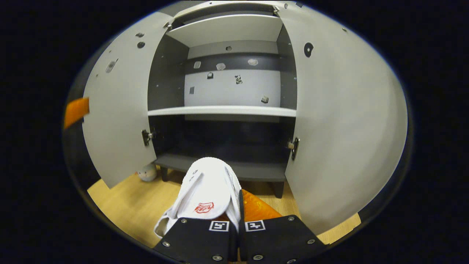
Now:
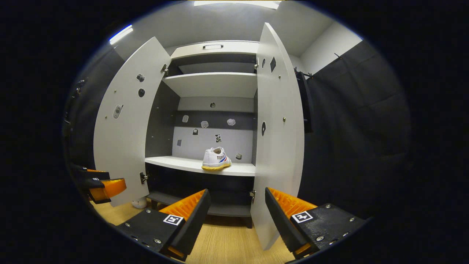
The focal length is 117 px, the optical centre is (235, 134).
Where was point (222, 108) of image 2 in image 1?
[241, 50]
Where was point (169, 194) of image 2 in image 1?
[181, 155]
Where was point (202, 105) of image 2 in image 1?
[216, 49]
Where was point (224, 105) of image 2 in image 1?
[242, 47]
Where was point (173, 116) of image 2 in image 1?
[183, 64]
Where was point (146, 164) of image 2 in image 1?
[149, 118]
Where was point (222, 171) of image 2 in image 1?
[249, 113]
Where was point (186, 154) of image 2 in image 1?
[201, 102]
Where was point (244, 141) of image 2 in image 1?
[270, 83]
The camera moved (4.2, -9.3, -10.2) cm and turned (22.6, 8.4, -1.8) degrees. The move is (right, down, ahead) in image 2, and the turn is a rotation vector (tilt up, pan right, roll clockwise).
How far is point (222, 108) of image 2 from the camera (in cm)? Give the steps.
Same point in image 1: (241, 50)
Lens distortion: too large to triangulate
Estimated depth ≈ 69.4 cm
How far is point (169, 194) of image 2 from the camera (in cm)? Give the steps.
Same point in image 1: (181, 155)
Lens distortion: too large to triangulate
Estimated depth ≈ 41.7 cm
